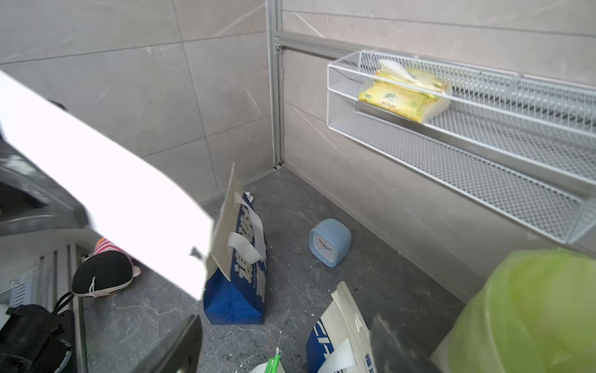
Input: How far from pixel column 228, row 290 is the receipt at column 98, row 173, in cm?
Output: 38.7 cm
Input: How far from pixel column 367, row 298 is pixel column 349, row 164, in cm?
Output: 35.2 cm
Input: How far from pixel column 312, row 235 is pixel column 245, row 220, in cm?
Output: 20.0 cm
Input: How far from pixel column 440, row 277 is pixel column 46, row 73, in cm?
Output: 99.7 cm
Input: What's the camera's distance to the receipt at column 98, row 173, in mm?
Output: 102 mm
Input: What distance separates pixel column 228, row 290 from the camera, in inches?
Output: 17.1 in
